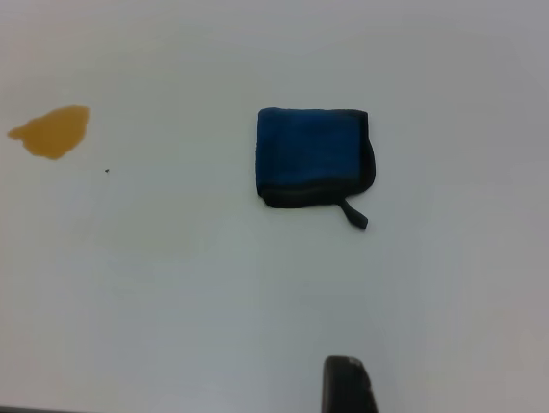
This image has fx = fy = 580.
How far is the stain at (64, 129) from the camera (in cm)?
59.7
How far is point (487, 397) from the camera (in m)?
0.470
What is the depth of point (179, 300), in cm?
51.9
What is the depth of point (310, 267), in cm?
53.3
